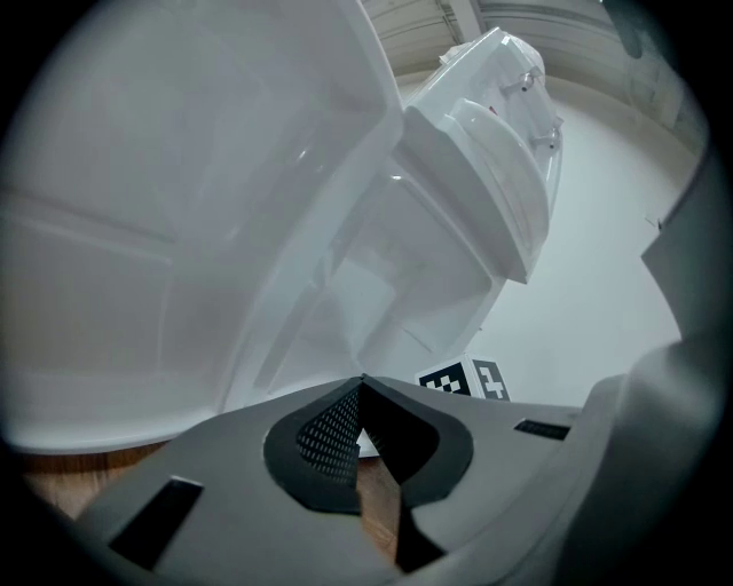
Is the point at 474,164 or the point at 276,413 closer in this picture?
the point at 276,413

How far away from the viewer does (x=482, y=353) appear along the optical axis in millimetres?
598

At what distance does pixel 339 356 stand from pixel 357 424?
29.4 cm

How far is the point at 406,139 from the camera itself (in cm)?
11.9

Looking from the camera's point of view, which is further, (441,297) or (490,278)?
(441,297)

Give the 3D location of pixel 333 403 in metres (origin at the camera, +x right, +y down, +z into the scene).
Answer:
(-0.015, 0.054, 0.073)

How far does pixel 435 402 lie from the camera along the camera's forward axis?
70 mm

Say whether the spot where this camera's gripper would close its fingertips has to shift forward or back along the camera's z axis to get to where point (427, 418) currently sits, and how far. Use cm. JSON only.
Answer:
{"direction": "back", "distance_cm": 5.2}

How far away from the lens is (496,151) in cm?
10.7

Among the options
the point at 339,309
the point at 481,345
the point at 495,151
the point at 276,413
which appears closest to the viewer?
the point at 276,413

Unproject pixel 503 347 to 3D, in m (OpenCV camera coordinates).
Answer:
(0.549, 0.225, 0.563)

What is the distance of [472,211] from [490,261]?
103 millimetres

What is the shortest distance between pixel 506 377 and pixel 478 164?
0.764 metres

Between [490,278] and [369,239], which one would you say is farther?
[369,239]

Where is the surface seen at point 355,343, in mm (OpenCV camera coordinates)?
(-22, 121, 383)

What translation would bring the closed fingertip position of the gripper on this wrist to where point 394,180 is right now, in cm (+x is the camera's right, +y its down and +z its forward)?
(1.9, -15.7, 3.3)

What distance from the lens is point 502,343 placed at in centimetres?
56.8

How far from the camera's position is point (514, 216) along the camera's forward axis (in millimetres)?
154

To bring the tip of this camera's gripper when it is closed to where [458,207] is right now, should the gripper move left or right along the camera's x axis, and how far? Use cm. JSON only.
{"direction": "right", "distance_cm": 9.4}

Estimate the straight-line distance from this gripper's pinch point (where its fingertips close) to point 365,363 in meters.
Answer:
0.296

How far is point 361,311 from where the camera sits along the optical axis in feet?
1.197

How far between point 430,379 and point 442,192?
0.197m

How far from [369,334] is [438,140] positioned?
1.184ft

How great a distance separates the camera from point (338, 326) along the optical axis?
355 millimetres

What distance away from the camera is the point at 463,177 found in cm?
13.2

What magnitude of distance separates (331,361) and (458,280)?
31.2 cm

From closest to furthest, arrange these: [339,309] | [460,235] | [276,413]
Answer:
[276,413], [460,235], [339,309]
